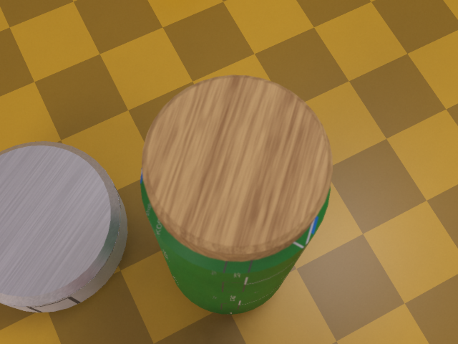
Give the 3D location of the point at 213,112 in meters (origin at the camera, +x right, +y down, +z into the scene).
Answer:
(-0.005, -0.019, 0.187)

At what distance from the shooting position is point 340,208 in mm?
332

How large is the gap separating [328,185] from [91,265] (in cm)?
14.7

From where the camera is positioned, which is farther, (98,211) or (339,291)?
(339,291)

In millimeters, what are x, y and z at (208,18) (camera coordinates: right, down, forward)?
(-13, -97, 372)

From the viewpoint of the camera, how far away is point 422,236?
0.33m

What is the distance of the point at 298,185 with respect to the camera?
18.0 centimetres

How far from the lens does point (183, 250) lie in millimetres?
191

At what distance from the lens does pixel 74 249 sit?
286mm

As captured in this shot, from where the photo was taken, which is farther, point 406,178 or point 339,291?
point 406,178

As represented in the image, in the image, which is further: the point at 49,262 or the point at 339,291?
the point at 339,291

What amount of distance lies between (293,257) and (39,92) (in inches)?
8.61

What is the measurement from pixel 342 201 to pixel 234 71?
0.10 m

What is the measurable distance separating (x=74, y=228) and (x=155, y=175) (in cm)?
12.5

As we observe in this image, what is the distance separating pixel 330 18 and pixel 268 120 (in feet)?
0.69

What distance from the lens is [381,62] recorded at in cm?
36.4

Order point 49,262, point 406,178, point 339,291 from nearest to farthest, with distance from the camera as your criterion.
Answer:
point 49,262 → point 339,291 → point 406,178

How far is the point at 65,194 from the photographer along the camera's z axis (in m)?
0.29

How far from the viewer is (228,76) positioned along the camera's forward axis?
7.60 inches

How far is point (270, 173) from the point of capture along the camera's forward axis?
7.12 inches

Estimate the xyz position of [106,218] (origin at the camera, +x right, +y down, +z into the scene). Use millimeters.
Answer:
(-60, 23, 291)

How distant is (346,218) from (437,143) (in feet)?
0.24

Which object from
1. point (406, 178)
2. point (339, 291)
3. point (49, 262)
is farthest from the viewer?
point (406, 178)
